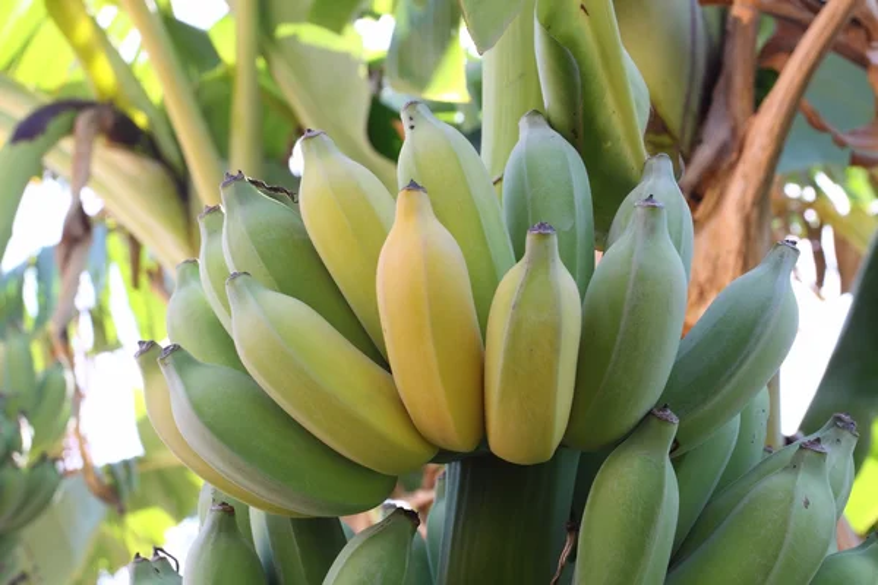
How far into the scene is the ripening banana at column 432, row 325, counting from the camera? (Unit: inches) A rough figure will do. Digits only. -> 22
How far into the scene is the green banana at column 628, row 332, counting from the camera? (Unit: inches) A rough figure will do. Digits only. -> 22
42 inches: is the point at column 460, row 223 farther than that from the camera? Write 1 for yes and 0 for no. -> 0
